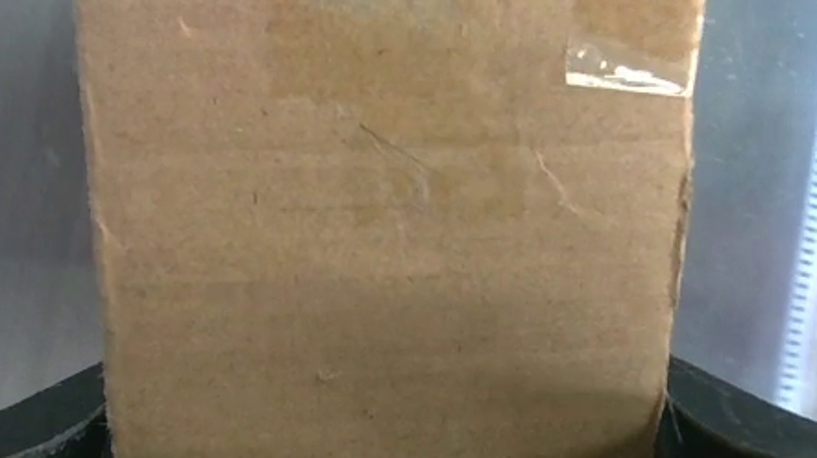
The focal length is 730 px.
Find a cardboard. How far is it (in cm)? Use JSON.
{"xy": [394, 2], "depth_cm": 6.8}
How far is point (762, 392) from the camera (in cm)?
64.9
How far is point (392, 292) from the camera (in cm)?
7.6
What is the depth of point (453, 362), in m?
0.08
